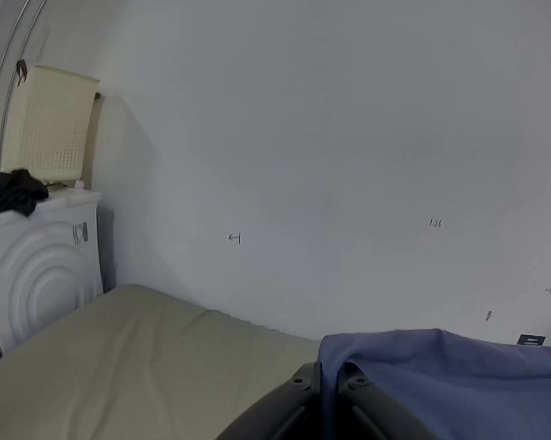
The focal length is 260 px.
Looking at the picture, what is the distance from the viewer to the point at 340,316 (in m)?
0.837

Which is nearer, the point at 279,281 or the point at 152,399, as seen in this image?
the point at 152,399

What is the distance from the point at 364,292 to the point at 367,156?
452 millimetres

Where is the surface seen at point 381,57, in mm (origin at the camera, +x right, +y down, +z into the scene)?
(310, -546, 696)

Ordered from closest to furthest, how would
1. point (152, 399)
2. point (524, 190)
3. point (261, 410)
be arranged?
point (261, 410) < point (152, 399) < point (524, 190)

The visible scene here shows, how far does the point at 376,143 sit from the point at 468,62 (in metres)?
0.470

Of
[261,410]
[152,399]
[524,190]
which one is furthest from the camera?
[524,190]

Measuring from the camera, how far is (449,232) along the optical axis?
70.4 centimetres

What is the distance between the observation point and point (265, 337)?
782 mm

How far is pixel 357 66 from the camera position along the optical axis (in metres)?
0.722

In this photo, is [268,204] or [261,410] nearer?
[261,410]

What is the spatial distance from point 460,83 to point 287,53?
585 millimetres

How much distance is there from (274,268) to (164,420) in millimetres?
590

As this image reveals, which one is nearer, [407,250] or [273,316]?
[407,250]

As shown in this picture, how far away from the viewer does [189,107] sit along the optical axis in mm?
899

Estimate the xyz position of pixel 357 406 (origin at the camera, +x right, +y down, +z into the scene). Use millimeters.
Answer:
(24, 60, 65)

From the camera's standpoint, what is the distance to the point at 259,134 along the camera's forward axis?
2.752ft

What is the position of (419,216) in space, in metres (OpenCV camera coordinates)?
(0.449, -0.019, 0.728)

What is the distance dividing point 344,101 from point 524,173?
2.223ft

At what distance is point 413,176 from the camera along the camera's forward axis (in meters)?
0.719

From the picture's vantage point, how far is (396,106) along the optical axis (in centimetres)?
70.6

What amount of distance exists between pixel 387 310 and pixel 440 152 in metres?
0.566

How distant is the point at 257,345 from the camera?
731 mm
